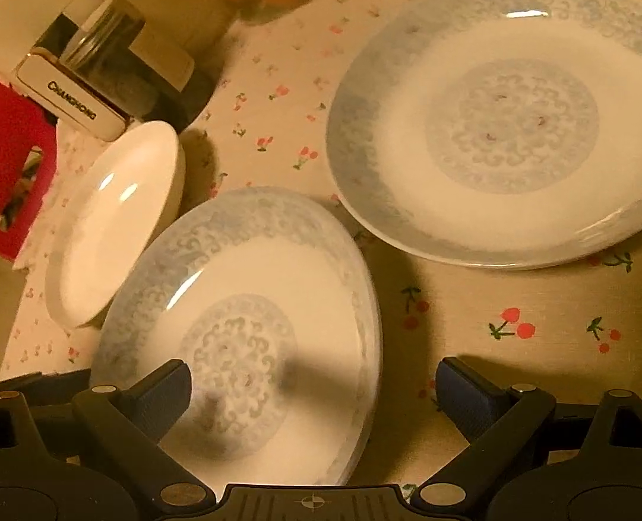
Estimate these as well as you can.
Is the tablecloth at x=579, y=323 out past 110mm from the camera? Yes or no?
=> yes
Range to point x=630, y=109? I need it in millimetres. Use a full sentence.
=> Seen from the camera, point x=630, y=109 lies at a depth of 147mm.
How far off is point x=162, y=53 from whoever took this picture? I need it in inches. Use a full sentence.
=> The distance from the camera to point x=162, y=53 is 11.9in.
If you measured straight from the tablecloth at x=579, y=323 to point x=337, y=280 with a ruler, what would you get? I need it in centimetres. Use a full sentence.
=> Measured in 3D, the distance from the tablecloth at x=579, y=323 to point x=337, y=280 is 9.8cm.
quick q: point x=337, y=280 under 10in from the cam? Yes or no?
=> yes
